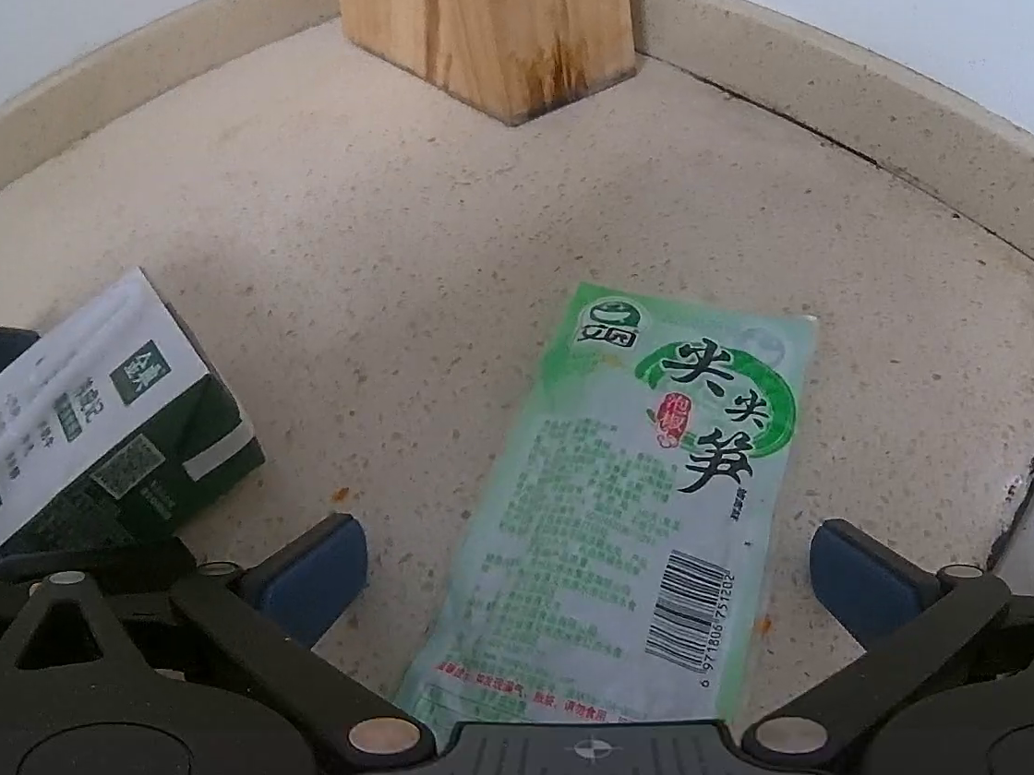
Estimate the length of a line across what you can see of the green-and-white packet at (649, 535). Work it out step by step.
True span: about 7.3 cm
Opposite edges: (481, 501), (766, 559)
Span in the image = sqrt((766 - 481)^2 + (559 - 501)^2) = 291 px
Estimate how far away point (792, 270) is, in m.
0.230
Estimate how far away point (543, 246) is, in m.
0.241
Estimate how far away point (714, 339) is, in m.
0.209
